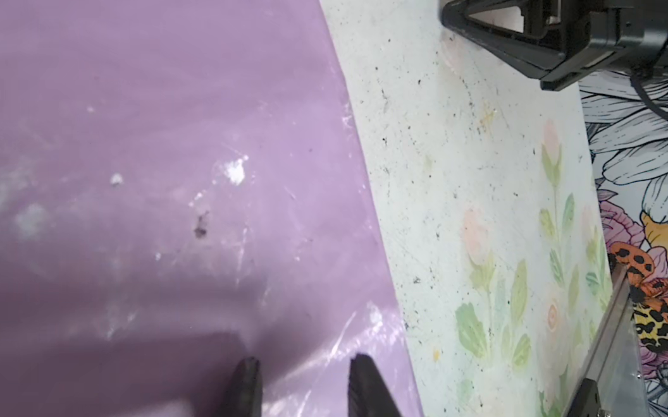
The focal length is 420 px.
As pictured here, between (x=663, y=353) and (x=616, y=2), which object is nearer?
(x=616, y=2)

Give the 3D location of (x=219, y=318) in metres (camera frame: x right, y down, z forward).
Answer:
(-0.025, 0.021, 0.095)

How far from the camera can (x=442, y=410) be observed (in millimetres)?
300

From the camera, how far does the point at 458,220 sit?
31.6 centimetres

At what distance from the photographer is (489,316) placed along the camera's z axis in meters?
0.348

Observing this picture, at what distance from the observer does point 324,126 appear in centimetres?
11.1

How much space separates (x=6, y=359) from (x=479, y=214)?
1.037 feet

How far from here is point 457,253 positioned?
1.030 ft

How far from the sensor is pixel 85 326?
0.073 metres

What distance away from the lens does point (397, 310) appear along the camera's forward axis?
0.130m

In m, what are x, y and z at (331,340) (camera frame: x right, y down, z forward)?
(-0.001, 0.031, 0.116)

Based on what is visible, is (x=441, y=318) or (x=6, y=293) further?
(x=441, y=318)

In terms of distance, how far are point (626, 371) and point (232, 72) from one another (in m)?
0.707

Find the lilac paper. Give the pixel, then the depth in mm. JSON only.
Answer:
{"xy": [11, 72], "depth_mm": 60}

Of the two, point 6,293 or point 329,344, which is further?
point 329,344

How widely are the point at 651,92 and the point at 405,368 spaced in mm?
586

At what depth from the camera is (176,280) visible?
86 millimetres

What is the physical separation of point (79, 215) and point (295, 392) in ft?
0.215
